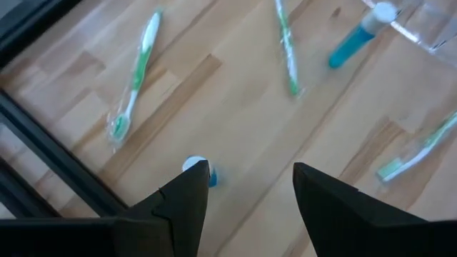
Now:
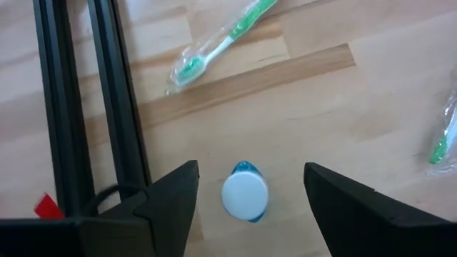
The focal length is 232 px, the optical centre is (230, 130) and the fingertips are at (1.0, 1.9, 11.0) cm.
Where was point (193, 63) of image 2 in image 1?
[119, 121]
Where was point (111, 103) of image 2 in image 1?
[75, 184]
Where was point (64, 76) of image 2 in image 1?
[19, 189]
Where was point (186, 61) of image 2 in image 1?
[114, 123]
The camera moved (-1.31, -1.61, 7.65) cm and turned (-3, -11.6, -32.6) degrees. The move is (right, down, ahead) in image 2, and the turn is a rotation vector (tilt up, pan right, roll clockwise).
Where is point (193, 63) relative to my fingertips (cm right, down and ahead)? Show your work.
In image 1: (119, 121)
Lens distortion: small
Without the rotation = (119, 121) rotated by (3, 11.6, 32.6) degrees = (193, 68)
Shift in y = 68 − 63 = 5 px, too small to triangulate
Estimated depth ≈ 19.9 cm
Right of the camera = (x − centre x) × depth / focal length = (193 − 230) × 19.9 / 232 = -3.2 cm
Down from the camera = (y − centre y) × depth / focal length = (63 − 130) × 19.9 / 232 = -5.7 cm
From the fingertips = (right, down, depth) − fingertips = (-3.2, -5.7, 19.9) − (1.0, 1.9, 11.0) = (-4.2, -7.6, 8.9) cm
Between the fingers? no
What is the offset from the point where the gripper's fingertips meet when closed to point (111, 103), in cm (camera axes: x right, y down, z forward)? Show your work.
In image 1: (75, 184)
Lens distortion: small
Without the rotation = (75, 184) rotated by (3, 11.6, 32.6) degrees = (133, 97)
Shift in x = 133 − 111 = 22 px
Pixels from centre = 133 − 230 = -97 px
Depth = (focal length × move right − pixels from centre × move ahead) / shift = (232 × (-1.31) − (-97) × 7.65) / 22 = (-303.92 − (-742.05)) / 22 = 438.13 / 22 = 19.9 cm
Right of the camera = (x − centre x) × depth / focal length = (111 − 230) × 19.9 / 232 = -10.2 cm
Down from the camera = (y − centre y) × depth / focal length = (103 − 130) × 19.9 / 232 = -2.3 cm
From the fingertips = (right, down, depth) − fingertips = (-10.2, -2.3, 19.9) − (1.0, 1.9, 11.0) = (-11.2, -4.2, 8.9) cm
Between the fingers? no
